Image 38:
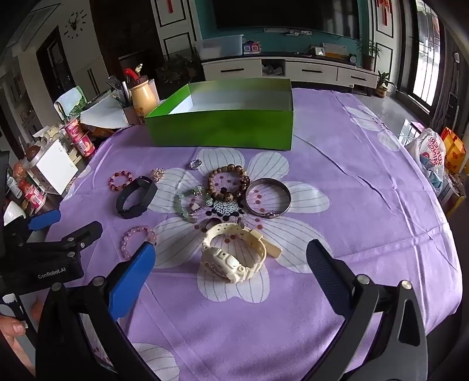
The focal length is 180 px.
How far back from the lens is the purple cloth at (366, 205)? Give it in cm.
Maybe 20 centimetres.
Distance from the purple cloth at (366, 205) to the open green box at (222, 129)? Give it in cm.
25 centimetres or so.
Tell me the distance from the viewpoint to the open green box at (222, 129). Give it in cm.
Looks like 29 centimetres.
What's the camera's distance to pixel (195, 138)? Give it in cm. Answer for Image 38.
Pixel (195, 138) sits about 32 centimetres away.
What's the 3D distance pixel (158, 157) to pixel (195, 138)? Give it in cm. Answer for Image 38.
Close to 8 centimetres.
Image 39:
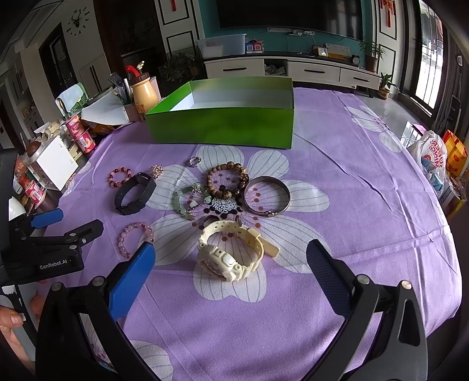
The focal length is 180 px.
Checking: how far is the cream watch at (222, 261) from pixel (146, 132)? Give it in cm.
The distance is about 39 centimetres.
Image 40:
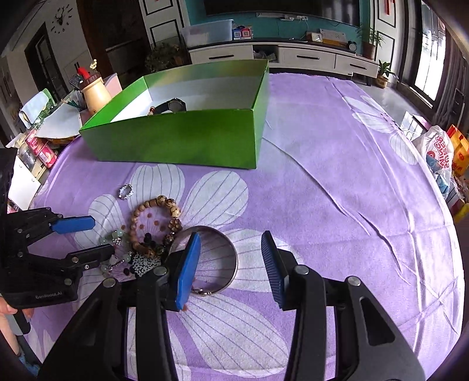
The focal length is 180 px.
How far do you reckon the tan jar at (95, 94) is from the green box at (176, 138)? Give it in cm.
Approximately 32 centimetres.
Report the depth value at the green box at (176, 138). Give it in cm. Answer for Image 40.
Somewhere near 18 centimetres.
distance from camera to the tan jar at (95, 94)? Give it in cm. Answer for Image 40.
I'd say 28 centimetres.
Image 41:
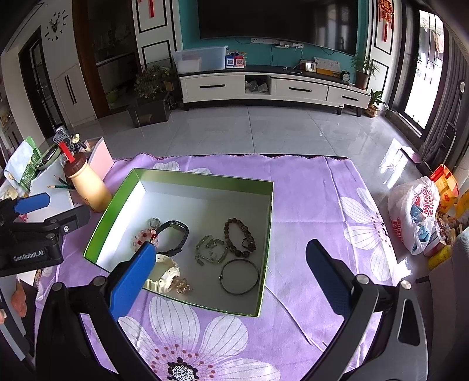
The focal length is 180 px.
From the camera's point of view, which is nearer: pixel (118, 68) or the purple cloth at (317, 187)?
The purple cloth at (317, 187) is in front.
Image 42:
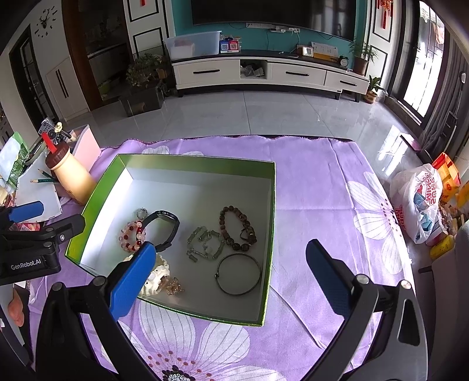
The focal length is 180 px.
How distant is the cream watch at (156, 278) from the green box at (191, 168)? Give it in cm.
It's about 17 centimetres.
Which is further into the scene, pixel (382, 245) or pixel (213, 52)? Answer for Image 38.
Pixel (213, 52) is further away.
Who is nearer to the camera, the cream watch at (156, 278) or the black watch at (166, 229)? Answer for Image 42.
The cream watch is in front.
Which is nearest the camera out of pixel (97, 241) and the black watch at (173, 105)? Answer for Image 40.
Pixel (97, 241) is closer to the camera.
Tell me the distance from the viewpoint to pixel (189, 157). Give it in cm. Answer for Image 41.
Approximately 45 centimetres.
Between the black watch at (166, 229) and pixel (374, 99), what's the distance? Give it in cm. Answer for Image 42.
About 255 centimetres.
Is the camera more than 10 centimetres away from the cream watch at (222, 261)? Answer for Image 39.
yes
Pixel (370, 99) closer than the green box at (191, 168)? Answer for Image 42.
no
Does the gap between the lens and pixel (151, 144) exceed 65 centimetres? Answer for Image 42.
no
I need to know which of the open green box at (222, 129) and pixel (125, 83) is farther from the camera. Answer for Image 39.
Pixel (125, 83).
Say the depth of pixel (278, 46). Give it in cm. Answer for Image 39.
Looks like 150 centimetres.
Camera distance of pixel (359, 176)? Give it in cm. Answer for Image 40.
That's 17 centimetres.
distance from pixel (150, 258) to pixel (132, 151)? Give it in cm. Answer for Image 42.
Just about 38 centimetres.
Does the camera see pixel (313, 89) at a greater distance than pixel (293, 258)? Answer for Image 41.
yes
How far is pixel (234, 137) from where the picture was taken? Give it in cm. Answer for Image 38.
About 30 centimetres from the camera.
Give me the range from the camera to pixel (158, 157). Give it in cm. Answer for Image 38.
Estimated at 33 centimetres.
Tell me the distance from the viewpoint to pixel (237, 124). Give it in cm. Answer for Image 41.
It's about 142 centimetres away.
